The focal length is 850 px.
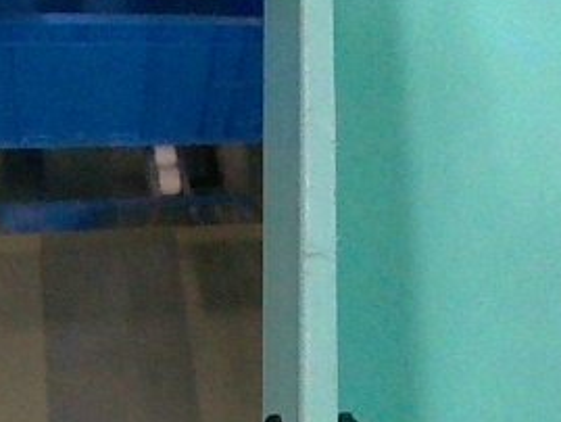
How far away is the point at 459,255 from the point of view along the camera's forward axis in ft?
0.654

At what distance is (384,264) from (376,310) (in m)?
0.011

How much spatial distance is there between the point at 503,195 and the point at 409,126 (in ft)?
0.091

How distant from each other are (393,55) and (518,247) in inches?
2.20

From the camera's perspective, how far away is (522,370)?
0.193 m

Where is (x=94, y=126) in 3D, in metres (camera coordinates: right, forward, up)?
(-0.190, 0.857, 0.085)

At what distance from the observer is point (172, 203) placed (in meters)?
0.867

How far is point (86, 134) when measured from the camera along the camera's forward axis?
87.2 cm

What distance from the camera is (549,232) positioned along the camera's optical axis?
8.10 inches

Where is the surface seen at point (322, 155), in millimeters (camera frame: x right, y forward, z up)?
(4, 90, 6)

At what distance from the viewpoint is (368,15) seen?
0.707ft

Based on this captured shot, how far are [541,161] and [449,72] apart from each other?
0.103ft

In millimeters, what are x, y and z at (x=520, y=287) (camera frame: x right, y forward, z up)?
(55, 200, -18)

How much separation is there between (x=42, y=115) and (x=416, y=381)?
705mm

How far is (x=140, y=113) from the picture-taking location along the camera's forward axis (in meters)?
0.858

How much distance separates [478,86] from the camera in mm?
215

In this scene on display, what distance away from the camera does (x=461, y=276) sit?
19.8 cm

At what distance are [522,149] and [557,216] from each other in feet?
0.060
